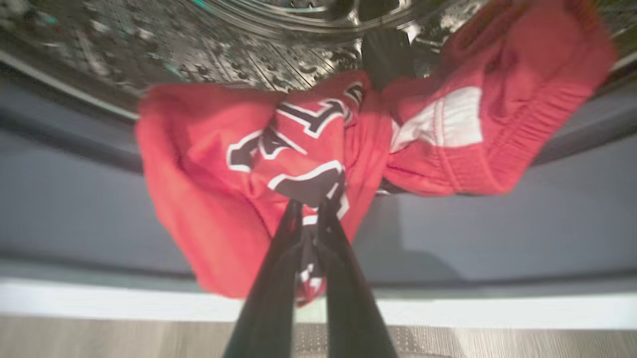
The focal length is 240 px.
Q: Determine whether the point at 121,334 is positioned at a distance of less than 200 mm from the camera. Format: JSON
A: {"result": false}
